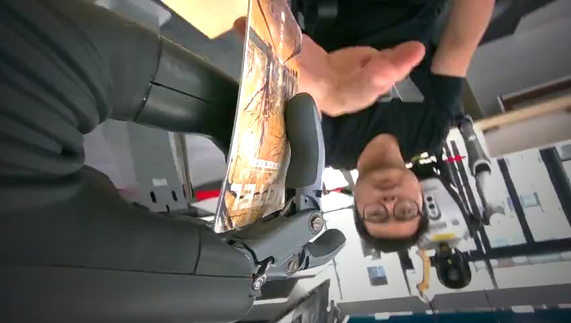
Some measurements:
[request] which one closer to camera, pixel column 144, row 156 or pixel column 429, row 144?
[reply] Pixel column 429, row 144
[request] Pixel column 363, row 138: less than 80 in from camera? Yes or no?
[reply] Yes
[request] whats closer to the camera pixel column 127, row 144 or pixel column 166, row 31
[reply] Pixel column 127, row 144
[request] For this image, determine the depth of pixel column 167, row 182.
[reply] About 53.0 in
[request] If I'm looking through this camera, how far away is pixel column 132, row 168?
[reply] About 47.1 in
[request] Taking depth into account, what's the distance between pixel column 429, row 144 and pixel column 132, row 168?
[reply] About 44.1 in
